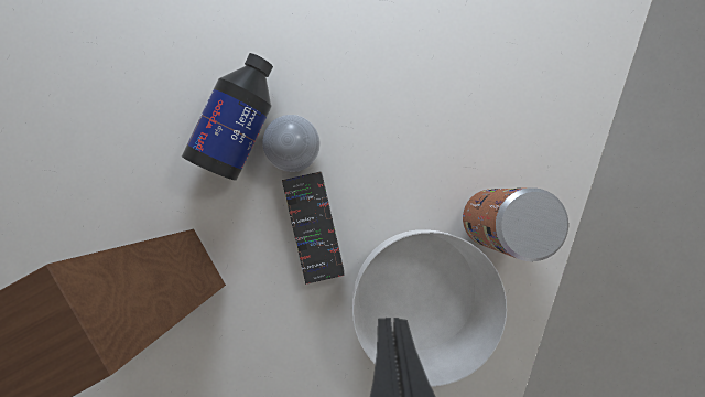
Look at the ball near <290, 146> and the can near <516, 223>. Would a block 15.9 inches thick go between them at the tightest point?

no

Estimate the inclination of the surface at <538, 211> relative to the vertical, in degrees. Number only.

90

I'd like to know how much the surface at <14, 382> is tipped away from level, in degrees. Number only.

0

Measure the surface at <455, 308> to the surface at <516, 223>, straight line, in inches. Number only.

6.3

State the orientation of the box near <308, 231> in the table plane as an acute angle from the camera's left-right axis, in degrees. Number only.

77

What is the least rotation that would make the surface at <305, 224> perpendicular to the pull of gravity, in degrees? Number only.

0

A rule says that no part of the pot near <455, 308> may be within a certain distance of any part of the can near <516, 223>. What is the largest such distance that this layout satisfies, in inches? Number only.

0.5

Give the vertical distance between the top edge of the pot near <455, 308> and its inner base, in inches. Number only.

2.8

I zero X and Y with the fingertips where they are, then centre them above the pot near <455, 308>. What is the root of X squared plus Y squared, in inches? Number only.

4.6

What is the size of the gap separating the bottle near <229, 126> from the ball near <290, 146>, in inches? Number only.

0.3

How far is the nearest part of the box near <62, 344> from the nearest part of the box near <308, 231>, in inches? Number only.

4.0

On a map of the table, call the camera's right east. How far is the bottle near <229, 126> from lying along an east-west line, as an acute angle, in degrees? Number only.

64

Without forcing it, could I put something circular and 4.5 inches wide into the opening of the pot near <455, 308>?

yes

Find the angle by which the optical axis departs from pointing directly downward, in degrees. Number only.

2

